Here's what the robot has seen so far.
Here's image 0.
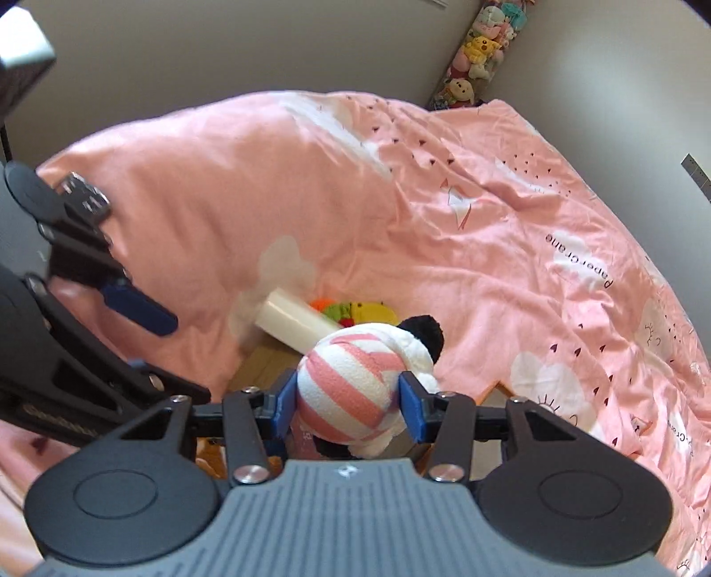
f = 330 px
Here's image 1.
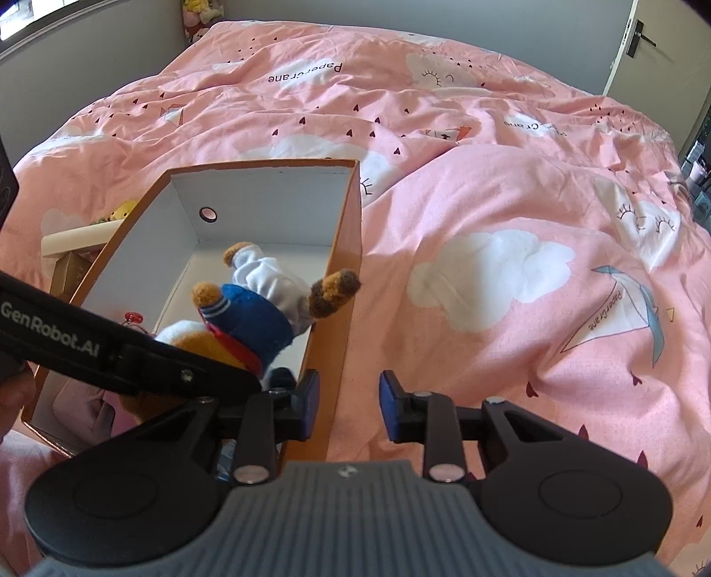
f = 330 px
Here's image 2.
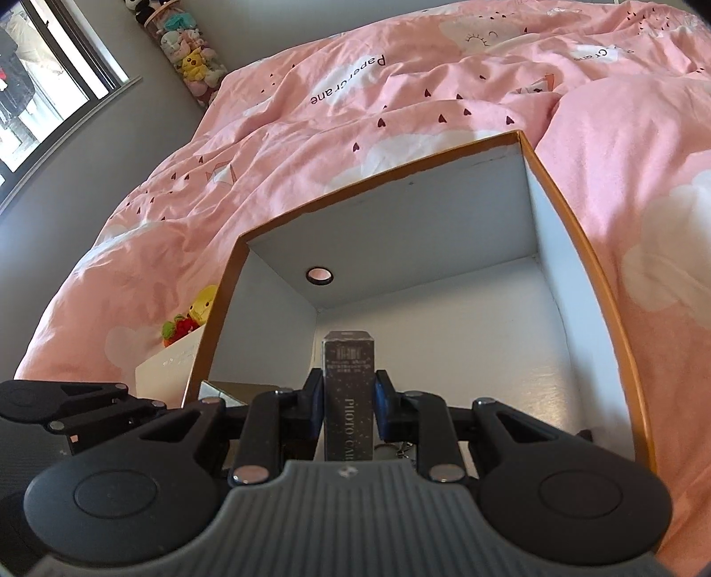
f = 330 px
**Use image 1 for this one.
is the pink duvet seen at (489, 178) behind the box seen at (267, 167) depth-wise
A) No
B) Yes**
B

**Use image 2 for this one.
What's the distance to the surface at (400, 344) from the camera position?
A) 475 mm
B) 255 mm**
B

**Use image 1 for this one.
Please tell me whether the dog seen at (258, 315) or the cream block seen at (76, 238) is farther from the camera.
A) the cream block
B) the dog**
A

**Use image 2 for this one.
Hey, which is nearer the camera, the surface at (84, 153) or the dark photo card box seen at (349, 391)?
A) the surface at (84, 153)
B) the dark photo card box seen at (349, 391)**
B

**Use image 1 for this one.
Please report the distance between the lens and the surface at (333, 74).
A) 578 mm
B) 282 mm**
A

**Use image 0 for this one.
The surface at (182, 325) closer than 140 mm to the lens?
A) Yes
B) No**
B

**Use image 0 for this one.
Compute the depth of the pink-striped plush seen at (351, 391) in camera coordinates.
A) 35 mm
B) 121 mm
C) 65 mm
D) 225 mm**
B

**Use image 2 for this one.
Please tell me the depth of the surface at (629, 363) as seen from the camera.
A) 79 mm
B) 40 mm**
A

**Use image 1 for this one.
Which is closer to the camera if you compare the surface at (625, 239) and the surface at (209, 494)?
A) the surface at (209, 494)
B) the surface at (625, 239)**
A

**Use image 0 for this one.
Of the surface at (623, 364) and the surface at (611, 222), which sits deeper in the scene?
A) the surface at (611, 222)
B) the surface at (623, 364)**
A

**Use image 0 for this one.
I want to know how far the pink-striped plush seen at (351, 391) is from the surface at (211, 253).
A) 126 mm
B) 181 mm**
B

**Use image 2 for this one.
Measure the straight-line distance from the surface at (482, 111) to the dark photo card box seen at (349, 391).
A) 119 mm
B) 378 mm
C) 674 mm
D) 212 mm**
B

